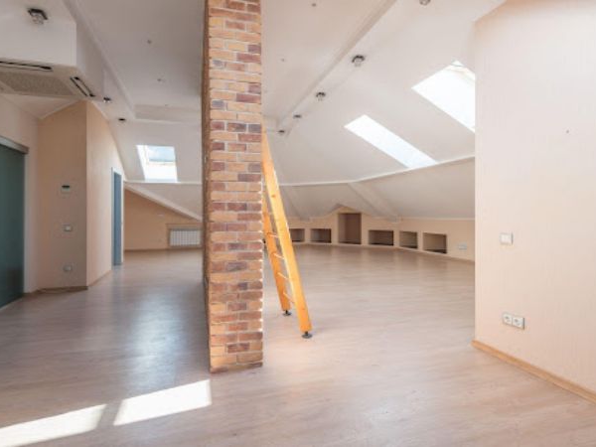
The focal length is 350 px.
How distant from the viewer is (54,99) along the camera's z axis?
189 inches

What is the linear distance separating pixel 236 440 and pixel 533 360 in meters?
2.14

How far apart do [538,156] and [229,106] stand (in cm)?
221

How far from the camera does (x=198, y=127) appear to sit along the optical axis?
7.82 metres

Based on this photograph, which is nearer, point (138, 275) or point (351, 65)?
point (351, 65)

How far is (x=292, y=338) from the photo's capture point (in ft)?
10.9

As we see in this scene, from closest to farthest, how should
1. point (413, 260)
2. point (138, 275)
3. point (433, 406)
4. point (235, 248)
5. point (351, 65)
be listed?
point (433, 406)
point (235, 248)
point (351, 65)
point (138, 275)
point (413, 260)

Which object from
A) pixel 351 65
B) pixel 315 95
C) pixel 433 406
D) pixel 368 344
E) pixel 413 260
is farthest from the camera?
pixel 413 260

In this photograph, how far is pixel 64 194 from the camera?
5202 mm

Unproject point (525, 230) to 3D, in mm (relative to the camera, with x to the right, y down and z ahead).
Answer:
(1673, 55, 2588)

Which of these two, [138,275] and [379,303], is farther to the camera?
[138,275]

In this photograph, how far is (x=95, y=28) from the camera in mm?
3700

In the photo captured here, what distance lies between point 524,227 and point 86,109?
587 cm

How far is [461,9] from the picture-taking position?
10.0 ft

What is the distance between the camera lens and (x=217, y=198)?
2.49m

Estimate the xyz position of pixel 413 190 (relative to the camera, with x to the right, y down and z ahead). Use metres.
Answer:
(2.72, -0.78, 8.28)

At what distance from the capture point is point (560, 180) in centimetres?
235

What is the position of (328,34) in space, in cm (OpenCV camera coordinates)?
(34, -210, 392)

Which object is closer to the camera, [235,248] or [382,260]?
[235,248]

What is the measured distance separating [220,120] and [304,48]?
2.34 meters

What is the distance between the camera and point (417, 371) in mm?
2575

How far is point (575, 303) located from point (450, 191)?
17.8 feet

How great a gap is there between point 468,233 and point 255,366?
7.13 meters
